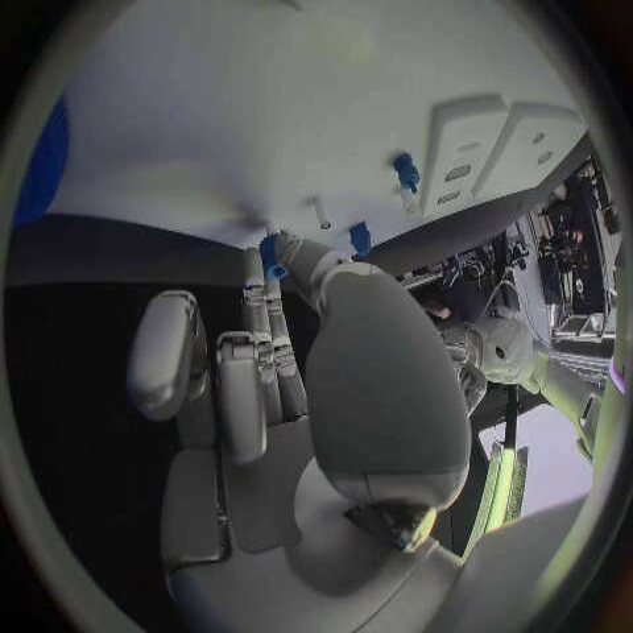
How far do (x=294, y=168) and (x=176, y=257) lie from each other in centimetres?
12.7

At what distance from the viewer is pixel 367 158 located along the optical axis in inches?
3.62

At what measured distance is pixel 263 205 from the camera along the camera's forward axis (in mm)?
110

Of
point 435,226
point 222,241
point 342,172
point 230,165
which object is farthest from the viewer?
point 435,226

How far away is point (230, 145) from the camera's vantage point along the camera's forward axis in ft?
0.206

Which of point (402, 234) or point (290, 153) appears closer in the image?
point (290, 153)

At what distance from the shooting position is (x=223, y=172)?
74 millimetres

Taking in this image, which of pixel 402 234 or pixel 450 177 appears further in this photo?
pixel 402 234

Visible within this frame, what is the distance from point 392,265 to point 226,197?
405 millimetres

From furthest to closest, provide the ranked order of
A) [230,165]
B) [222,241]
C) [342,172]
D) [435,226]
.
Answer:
[435,226] → [222,241] → [342,172] → [230,165]

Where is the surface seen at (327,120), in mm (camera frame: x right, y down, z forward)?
(8, -74, 65)

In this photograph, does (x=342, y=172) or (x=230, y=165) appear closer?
(x=230, y=165)

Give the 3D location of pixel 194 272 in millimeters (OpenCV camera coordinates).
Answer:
(-131, -40, 173)

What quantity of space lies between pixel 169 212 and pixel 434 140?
16.5cm

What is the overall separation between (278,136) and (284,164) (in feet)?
0.055

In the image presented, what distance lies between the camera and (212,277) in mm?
200

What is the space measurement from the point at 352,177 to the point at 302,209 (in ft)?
0.138

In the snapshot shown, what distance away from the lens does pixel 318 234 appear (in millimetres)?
171

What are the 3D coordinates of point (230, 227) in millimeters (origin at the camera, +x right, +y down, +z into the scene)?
(-60, -53, 119)

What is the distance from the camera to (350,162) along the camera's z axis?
9.3cm

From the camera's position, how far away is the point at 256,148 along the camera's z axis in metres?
0.069

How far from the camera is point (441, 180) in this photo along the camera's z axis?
105 millimetres

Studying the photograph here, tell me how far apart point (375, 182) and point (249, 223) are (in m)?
0.098
